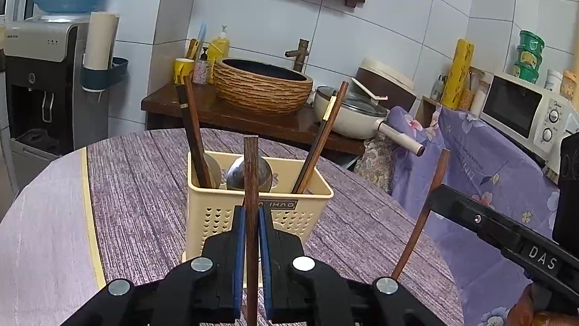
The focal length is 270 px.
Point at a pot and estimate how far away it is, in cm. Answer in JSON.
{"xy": [356, 117], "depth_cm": 83.8}
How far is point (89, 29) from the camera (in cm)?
60.7
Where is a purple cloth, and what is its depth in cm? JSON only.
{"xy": [146, 200], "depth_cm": 40.4}
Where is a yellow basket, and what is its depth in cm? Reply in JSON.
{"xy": [216, 213], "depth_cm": 23.3}
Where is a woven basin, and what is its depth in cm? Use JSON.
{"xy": [264, 86], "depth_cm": 84.8}
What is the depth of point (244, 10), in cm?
113.4
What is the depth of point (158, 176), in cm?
47.3
